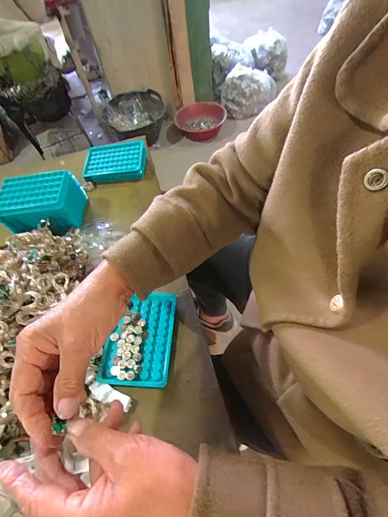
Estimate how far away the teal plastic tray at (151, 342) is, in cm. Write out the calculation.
Edge pixels: (151, 293), (151, 388)
Actual size ≈ 13.5 cm
Apparent size = 388 - 293 = 95 px
Focal length ≈ 260 px
Distance from the camera = focal length × actual size / apparent size = 260 × 13.5 / 95 = 36.9 cm
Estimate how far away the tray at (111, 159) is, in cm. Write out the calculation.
Edge pixels: (83, 166), (147, 159)
Actual size ≈ 14.4 cm
Apparent size = √((147 - 83)² + (166 - 159)²) = 64 px
Distance from the camera = focal length × actual size / apparent size = 260 × 14.4 / 64 = 58.5 cm
